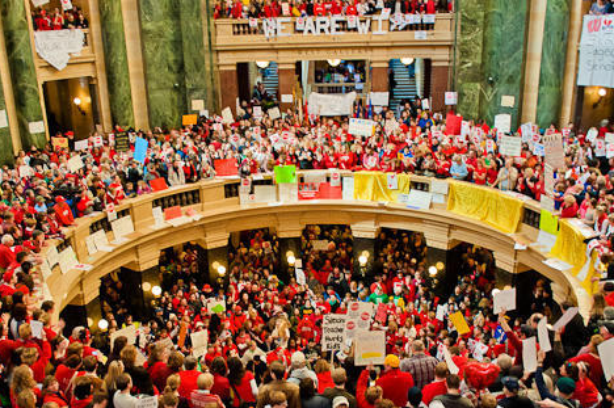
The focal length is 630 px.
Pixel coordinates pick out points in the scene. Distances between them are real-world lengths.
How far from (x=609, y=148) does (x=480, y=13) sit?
7.29 meters

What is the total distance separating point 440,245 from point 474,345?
8818 mm

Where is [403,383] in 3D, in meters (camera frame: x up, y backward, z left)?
(-2.23, -7.73, -1.20)

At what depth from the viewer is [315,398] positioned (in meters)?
7.01

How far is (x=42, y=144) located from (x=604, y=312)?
57.5 feet

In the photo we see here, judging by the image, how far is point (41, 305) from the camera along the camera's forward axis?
11.2 metres

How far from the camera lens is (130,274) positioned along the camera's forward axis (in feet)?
62.7

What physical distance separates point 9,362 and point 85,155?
1168cm

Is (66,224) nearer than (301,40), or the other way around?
(66,224)

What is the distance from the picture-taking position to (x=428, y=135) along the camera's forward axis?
2093 cm

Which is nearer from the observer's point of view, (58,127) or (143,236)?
(143,236)

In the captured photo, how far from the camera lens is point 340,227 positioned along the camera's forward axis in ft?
77.8

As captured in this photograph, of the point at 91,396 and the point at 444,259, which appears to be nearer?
the point at 91,396

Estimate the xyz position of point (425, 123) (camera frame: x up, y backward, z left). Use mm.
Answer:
(2719, -21917, -4063)

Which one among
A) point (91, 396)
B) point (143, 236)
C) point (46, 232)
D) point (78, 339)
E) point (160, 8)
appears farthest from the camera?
point (160, 8)

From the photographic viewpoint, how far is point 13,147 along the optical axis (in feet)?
65.0

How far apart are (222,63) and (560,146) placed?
13.5 meters

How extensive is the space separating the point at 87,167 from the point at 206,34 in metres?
7.75

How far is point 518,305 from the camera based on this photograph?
61.1 ft

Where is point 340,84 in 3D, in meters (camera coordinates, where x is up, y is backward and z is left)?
(6.02, -32.53, -1.69)

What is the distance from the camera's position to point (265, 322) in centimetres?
1609

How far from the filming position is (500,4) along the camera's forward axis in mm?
21121

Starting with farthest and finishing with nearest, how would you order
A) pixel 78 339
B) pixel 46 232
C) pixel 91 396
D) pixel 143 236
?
pixel 143 236 → pixel 46 232 → pixel 78 339 → pixel 91 396
